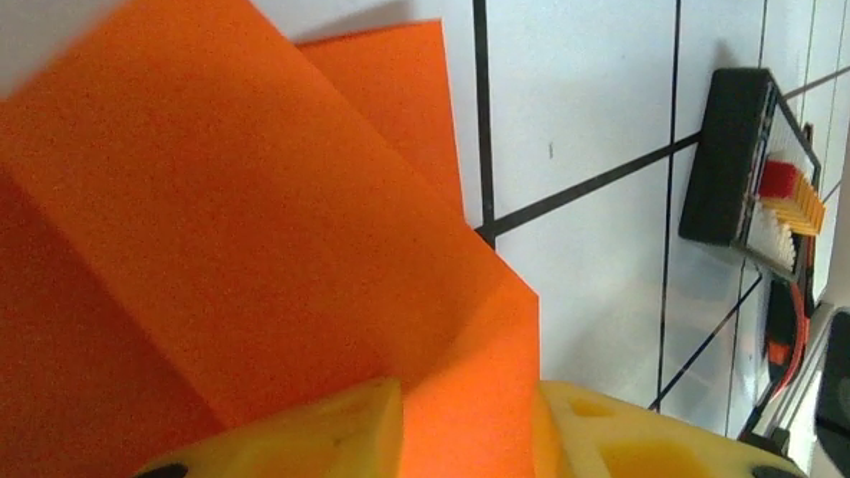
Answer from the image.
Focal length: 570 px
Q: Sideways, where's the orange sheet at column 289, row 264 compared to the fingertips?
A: 2.6 cm left
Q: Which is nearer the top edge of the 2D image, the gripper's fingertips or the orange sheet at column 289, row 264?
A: the orange sheet at column 289, row 264
